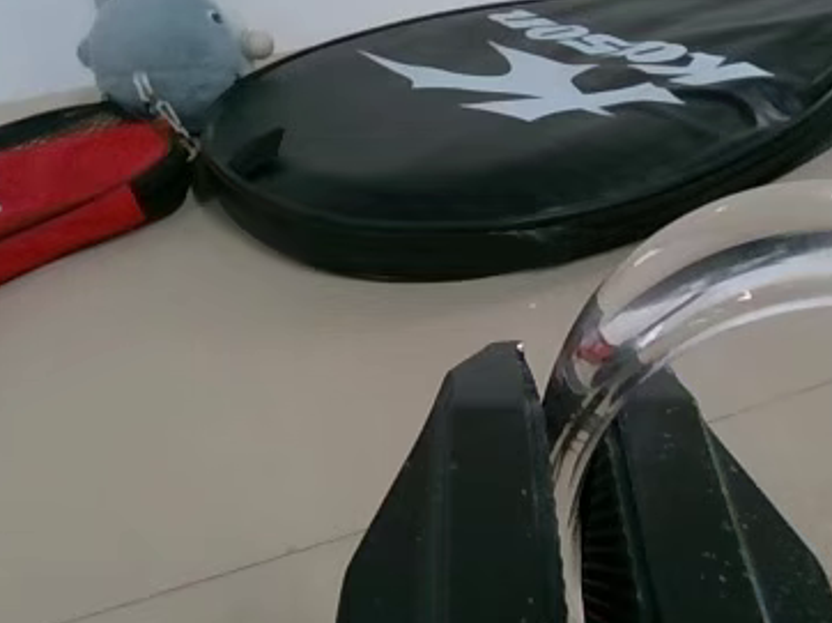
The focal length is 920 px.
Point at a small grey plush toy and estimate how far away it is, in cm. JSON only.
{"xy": [157, 28], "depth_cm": 40.0}
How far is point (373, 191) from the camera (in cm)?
31.1
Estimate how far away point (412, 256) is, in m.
0.302
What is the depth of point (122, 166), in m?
0.355
